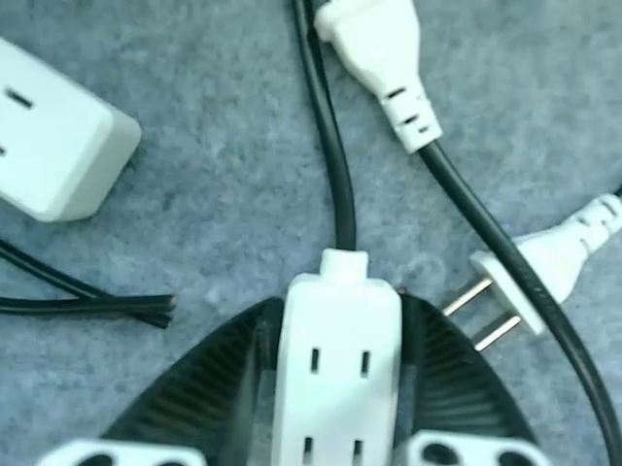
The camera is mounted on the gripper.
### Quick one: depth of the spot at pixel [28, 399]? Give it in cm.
13.5 centimetres

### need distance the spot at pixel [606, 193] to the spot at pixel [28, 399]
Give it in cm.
18.4 centimetres

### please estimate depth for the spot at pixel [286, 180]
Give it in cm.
12.7 centimetres

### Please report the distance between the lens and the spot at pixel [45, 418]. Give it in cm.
13.6 centimetres

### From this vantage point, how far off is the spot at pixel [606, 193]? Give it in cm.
12.7 centimetres

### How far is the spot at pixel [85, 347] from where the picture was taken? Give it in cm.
13.3 centimetres

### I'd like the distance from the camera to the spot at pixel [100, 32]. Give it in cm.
12.4 centimetres

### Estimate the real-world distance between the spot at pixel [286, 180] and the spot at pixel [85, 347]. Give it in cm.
7.9 centimetres

